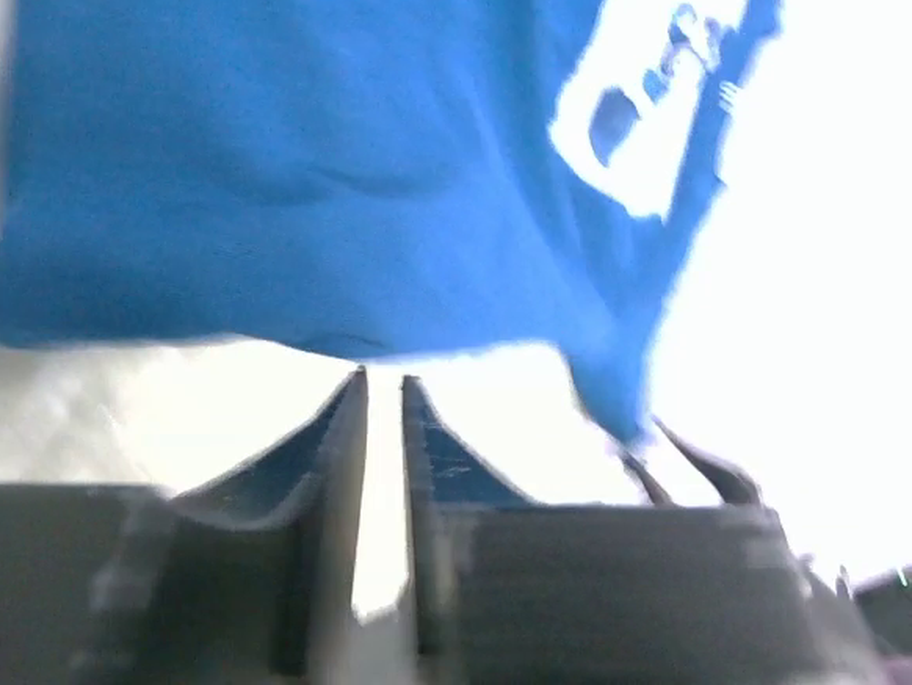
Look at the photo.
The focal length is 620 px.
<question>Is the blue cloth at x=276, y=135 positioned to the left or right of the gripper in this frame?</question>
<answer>left</answer>
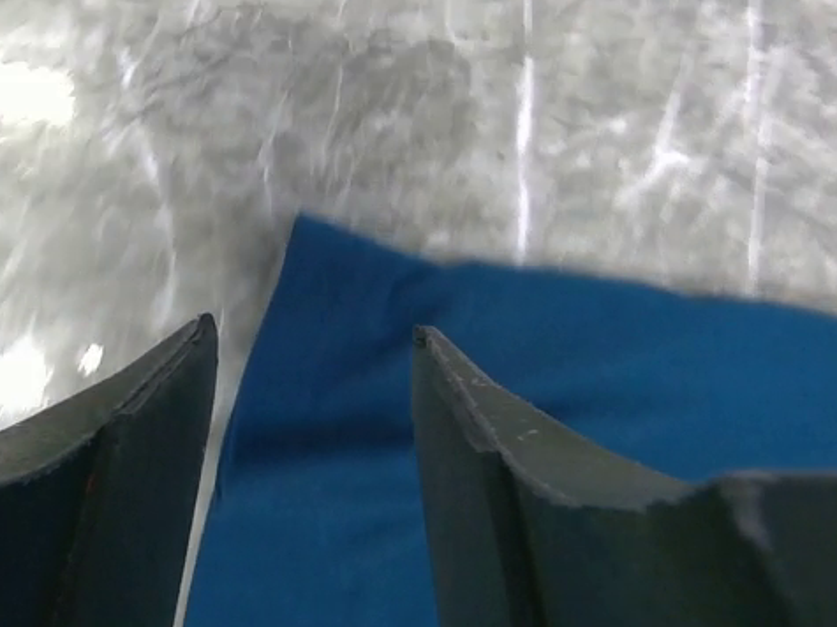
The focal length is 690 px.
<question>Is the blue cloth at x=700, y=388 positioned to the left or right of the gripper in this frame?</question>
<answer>right</answer>
